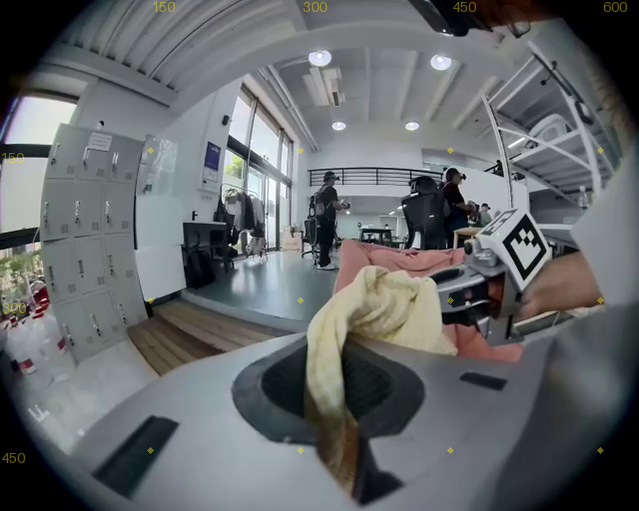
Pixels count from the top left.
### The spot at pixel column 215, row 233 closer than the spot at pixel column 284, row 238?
yes

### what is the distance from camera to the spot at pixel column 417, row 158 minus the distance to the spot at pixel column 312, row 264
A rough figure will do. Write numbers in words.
two hundred seven centimetres

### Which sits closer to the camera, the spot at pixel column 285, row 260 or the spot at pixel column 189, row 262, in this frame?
the spot at pixel column 189, row 262

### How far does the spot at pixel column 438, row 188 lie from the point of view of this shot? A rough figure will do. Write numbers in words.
one hundred two centimetres

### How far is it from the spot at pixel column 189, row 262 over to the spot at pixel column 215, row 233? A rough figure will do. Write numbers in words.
ninety-seven centimetres

